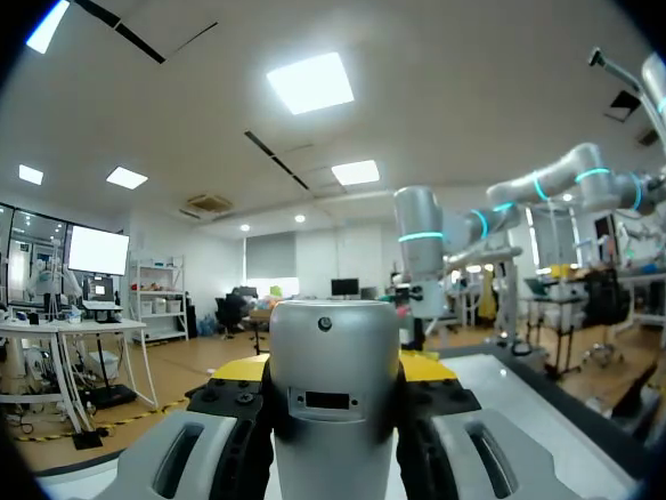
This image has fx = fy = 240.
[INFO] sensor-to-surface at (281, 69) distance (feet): 5
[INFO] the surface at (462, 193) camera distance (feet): 13
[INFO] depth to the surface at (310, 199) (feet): 14
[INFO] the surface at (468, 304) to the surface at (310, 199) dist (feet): 12
